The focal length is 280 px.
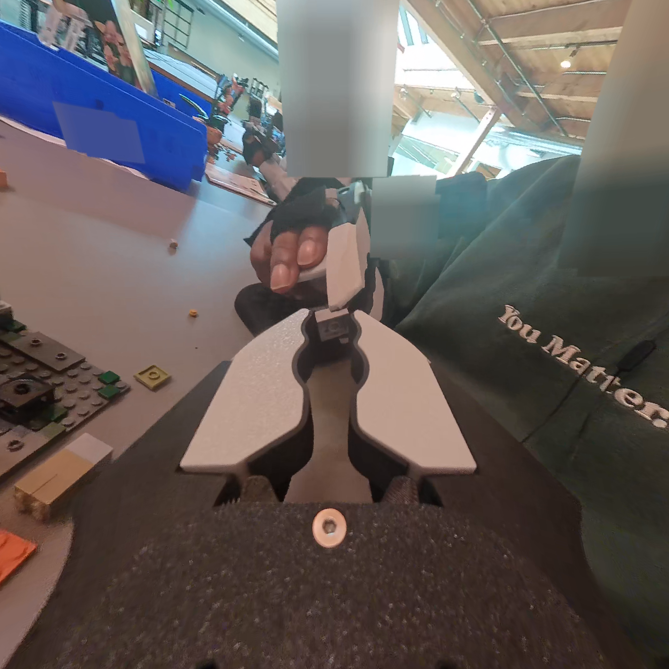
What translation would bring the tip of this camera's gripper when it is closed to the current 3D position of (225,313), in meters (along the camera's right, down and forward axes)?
(-0.111, -0.012, 0.147)

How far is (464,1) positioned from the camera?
378.2 cm

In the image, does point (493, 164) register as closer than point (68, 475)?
No

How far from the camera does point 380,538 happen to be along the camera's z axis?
0.05 metres

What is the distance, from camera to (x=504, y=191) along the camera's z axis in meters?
0.31

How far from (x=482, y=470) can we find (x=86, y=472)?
16.3 cm

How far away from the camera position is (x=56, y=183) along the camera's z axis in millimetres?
325

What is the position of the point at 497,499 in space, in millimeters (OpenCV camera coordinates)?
(33, 34, 58)

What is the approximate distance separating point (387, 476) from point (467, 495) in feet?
0.06

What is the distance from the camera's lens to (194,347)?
0.775 feet

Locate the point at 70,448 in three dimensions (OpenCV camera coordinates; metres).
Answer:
(-0.124, 0.053, 0.131)

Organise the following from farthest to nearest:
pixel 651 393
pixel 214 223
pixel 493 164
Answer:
pixel 493 164, pixel 214 223, pixel 651 393

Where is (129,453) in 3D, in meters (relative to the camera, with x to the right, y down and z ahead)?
(-0.047, 0.027, 0.064)

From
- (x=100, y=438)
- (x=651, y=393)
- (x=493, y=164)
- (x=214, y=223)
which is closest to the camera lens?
(x=100, y=438)

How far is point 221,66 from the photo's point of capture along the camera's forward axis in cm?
452.2

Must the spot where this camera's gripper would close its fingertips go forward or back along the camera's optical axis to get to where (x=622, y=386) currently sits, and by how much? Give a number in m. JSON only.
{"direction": "forward", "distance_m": 0.042}

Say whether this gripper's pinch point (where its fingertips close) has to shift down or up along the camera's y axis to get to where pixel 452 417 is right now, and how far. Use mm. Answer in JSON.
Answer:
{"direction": "down", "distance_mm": 32}

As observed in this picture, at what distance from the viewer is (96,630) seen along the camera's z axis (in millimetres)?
38

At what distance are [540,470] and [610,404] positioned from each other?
0.18 metres

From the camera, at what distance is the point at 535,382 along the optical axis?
220 mm

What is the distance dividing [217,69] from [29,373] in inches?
249.13

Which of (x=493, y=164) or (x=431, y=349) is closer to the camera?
(x=431, y=349)

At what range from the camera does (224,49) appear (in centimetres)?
446.5

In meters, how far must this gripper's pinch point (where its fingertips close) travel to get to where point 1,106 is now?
0.61

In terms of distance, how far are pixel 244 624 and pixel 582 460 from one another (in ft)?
0.76

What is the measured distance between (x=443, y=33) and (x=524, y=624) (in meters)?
5.94

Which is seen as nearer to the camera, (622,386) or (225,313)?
(622,386)
